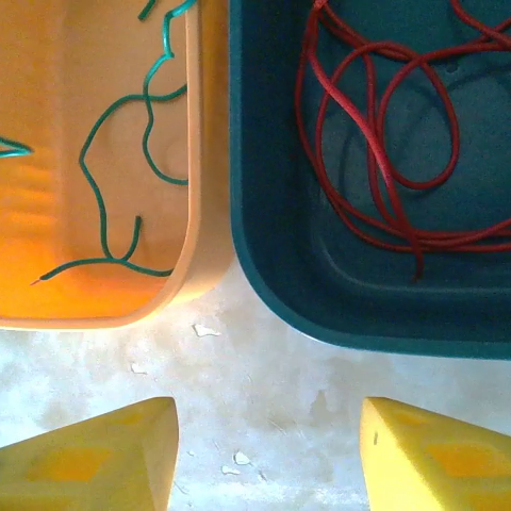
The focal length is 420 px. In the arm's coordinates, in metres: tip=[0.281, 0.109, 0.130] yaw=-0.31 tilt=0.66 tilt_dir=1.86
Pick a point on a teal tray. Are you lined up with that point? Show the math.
Teal tray: pixel (277, 266)
Going straight down, the gripper lands at: (365, 349)
Error right in the picture ≈ -0.027 m
Error up in the picture ≈ 0.039 m
Picture right, in the arm's axes = (cos(yaw), sin(yaw)) = (cos(-0.31), sin(-0.31)) = (0.952, -0.305)
Picture up, in the arm's axes = (-sin(yaw), cos(yaw)) = (0.305, 0.952)
Move = error right × picture right + error up × picture up = -0.027 × (0.952, -0.305) + 0.039 × (0.305, 0.952) = (-0.014, 0.045) m
Target = tip + move = (0.281, 0.109) + (-0.014, 0.045) = (0.267, 0.154) m
Length of the move = √((-0.014)² + 0.045²) = 0.047 m
Lined up (within 0.02 m)? 0.047 ≥ 0.02, so no
